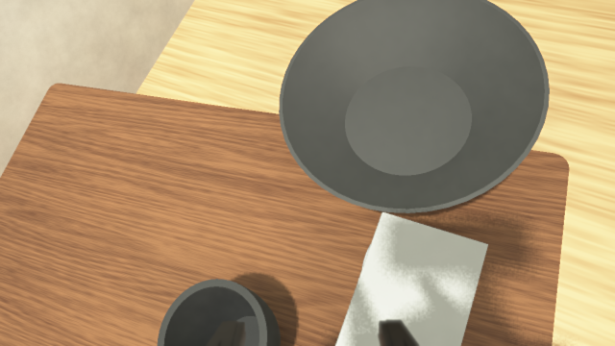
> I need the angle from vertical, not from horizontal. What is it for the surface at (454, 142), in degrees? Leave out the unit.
90
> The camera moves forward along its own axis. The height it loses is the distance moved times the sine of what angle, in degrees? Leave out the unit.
63
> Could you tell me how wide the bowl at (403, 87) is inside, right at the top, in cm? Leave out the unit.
17.3
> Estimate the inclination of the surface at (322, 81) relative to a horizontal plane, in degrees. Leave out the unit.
47
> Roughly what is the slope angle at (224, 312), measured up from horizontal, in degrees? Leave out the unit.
71
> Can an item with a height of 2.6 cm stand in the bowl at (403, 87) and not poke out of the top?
Yep
